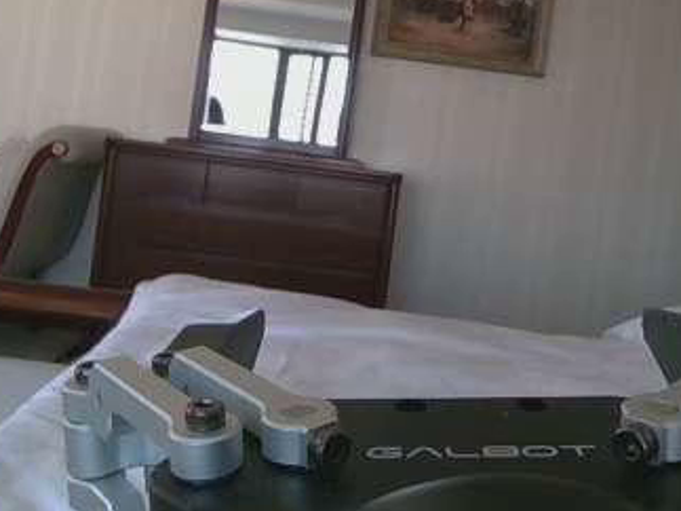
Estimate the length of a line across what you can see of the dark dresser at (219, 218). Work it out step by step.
Actual size ≈ 113.5 cm
Opposite edges: (99, 210), (393, 231)
Size in the image = √((393 − 99)² + (231 − 210)²) = 295 px
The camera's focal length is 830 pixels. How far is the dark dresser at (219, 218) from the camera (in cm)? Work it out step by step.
Distance from the camera = focal length × actual size / size in the image = 830 × 113.5 / 295 = 319.3 cm
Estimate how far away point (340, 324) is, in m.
1.514
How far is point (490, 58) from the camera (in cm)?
376.7
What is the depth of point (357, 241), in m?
3.251
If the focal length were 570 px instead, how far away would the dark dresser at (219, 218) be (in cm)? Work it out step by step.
Distance from the camera = focal length × actual size / size in the image = 570 × 113.5 / 295 = 219.3 cm
